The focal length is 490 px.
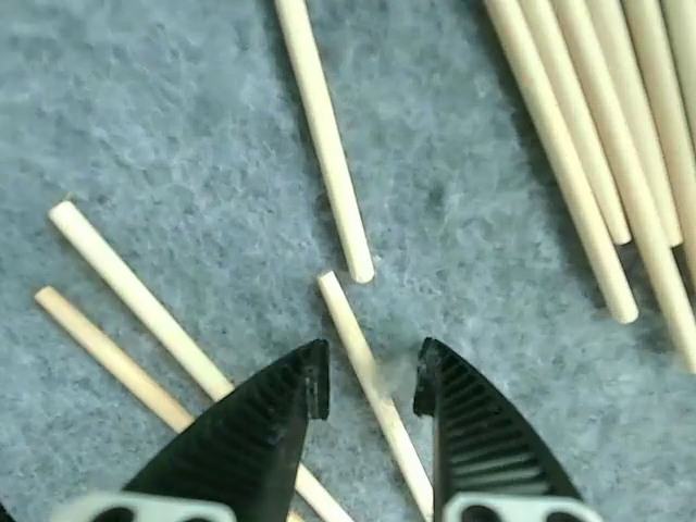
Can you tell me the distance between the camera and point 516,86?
10.5 cm

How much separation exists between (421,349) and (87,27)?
0.335ft

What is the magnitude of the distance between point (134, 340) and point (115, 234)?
28 millimetres

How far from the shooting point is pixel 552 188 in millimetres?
112

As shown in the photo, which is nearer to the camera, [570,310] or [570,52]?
[570,52]

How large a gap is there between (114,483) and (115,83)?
0.109m

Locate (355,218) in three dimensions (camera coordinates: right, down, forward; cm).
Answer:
(-0.1, -1.0, 11.1)

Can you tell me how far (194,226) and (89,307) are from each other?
0.035 meters

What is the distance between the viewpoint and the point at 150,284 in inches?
4.70

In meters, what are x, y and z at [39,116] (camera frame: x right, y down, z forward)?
(-0.069, -0.031, 0.105)

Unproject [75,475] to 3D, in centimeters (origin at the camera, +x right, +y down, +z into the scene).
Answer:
(-8.1, 6.1, 13.9)

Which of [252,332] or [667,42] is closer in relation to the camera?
[667,42]

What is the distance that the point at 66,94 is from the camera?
4.08 inches

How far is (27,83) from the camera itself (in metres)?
0.103

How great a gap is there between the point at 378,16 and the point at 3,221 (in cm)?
9.6

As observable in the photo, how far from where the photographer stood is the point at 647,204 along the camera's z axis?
0.109 meters

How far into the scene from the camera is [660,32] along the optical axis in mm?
99

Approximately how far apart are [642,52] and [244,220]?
0.092 meters

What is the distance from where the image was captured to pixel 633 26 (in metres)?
0.100

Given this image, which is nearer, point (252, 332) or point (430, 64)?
point (430, 64)

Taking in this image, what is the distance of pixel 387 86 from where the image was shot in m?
0.105
